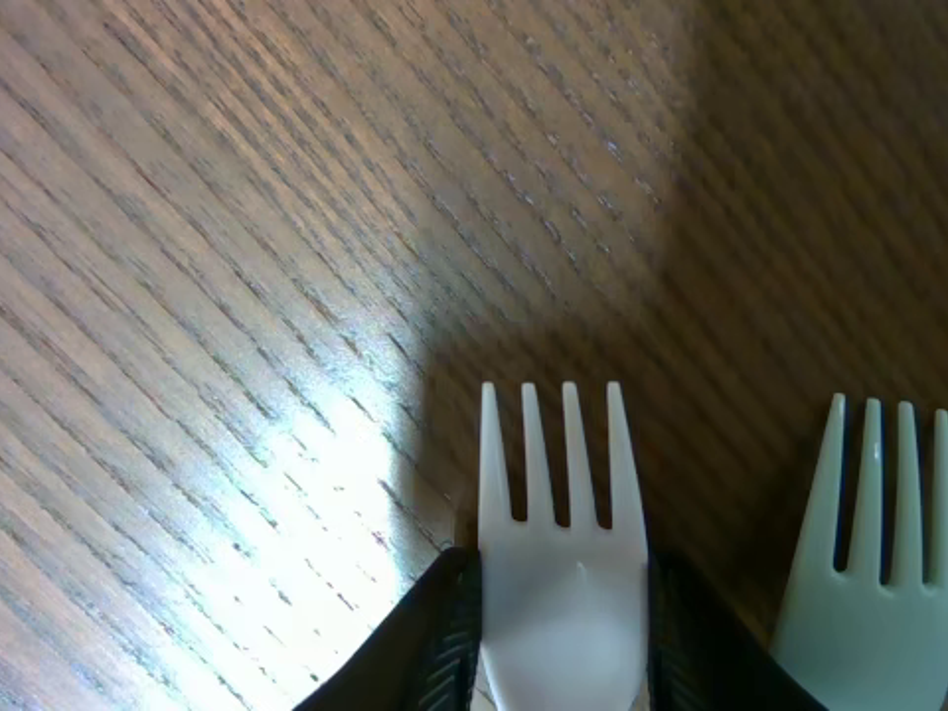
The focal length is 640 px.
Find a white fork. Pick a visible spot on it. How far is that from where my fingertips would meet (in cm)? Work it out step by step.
Where the fingertips would meet: pixel (543, 584), depth ≈ 9.5 cm
White fork: pixel (565, 573), depth ≈ 9.4 cm
Forward = object depth − fingertip depth = 9.4 − 9.5 = -0.1 cm
Right of the fingertips ≈ 0.3 cm
Down from the fingertips ≈ -0.2 cm
Straight-line distance = √(forward² + right² + down²) = √((-0.1)² + 0.3² + (-0.2)²) = 0.4 cm
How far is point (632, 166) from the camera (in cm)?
8.7
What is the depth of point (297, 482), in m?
0.094
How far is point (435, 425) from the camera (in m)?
0.093
